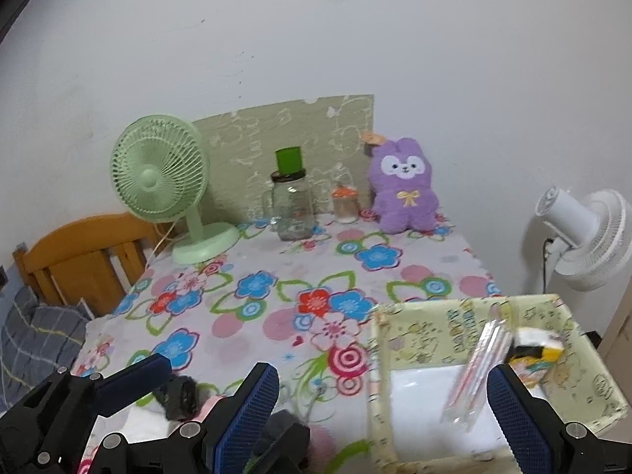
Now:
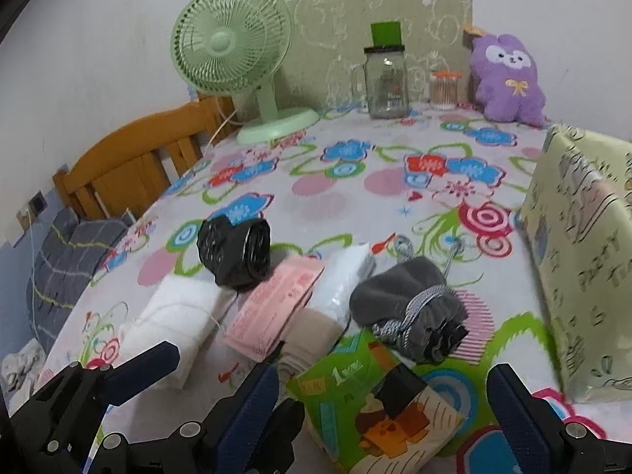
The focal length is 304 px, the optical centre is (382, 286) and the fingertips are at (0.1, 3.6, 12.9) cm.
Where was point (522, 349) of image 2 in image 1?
[353, 467]
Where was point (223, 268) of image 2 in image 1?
[169, 407]
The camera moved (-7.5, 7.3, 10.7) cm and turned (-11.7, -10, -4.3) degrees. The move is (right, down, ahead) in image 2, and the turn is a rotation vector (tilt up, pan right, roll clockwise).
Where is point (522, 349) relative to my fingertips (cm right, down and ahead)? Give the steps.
In image 1: (353, 467)
Lens distortion: too large to triangulate
Depth by eye: about 16.6 cm
Right of the camera: about 8.4 cm
Down from the camera: about 3.8 cm
From the fingertips = (right, down, depth) - fingertips = (8.4, 3.8, 16.6) - (0.1, 3.6, 12.9) = (8.3, 0.2, 3.7) cm
If I closed now, would that point be between the fingertips? no
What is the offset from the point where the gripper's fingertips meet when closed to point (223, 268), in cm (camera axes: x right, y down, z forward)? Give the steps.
In image 1: (169, 407)
Lens distortion: too large to triangulate
Depth by eye: about 19.7 cm
Right of the camera: about -11.4 cm
Down from the camera: about -1.3 cm
From the fingertips = (right, down, depth) - fingertips = (-11.4, -1.3, 19.7) - (0.1, 3.6, 12.9) = (-11.5, -4.9, 6.8) cm
If I closed now, would that point be between the fingertips? no
